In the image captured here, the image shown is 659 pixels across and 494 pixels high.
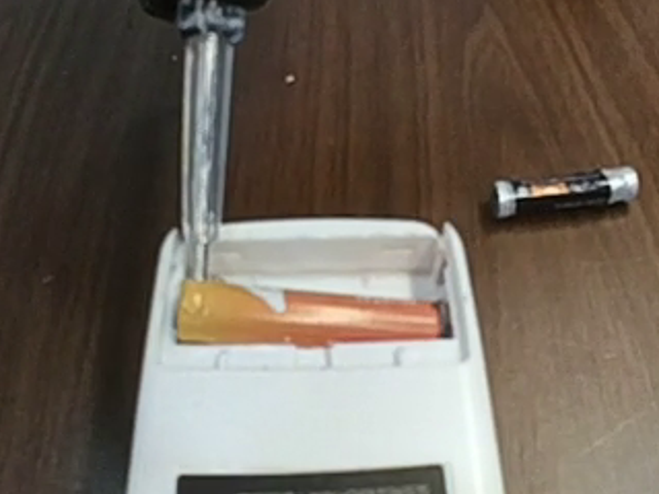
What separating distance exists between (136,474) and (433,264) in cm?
6.3

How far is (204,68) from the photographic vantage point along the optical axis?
114 mm

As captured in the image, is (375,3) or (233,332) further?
(375,3)

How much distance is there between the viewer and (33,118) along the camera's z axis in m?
0.211

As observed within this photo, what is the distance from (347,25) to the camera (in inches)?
9.27

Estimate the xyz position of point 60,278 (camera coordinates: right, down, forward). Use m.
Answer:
(-0.071, 0.009, 0.174)

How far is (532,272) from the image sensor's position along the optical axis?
17.3 centimetres

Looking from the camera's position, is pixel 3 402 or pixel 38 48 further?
pixel 38 48

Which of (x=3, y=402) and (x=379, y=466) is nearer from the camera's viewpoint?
(x=379, y=466)

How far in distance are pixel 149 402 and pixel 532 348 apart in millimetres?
96

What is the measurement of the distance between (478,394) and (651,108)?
152mm

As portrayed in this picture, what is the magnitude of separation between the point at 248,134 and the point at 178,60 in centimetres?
4.6

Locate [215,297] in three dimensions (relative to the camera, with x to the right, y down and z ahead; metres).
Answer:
(-0.019, 0.008, 0.113)

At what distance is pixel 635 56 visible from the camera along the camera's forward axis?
224 mm

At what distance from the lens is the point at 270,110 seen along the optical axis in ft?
0.689

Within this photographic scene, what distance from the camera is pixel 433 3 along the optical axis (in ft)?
0.795

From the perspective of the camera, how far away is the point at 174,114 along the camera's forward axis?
0.689ft

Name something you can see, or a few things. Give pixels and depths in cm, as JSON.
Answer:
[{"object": "orange battery", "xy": [314, 315], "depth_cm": 11.1}]
